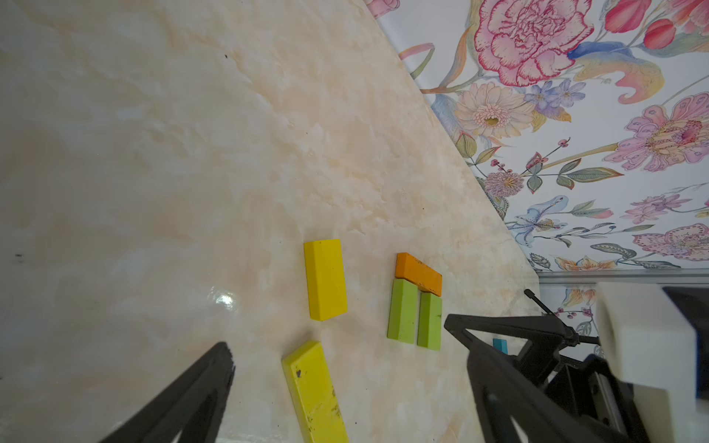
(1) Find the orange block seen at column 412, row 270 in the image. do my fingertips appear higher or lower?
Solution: Lower
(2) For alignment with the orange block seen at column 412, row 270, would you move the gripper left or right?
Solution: Right
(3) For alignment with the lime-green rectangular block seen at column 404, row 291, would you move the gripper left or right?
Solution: Right
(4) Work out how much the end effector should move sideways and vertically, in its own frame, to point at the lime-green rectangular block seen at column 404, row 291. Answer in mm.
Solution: Right: 60 mm, down: 108 mm
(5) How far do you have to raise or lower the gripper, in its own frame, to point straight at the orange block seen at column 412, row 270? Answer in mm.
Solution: Down: 99 mm
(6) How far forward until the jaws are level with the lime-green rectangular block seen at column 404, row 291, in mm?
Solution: 150 mm
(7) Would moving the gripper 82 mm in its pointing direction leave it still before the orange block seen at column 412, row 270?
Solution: Yes
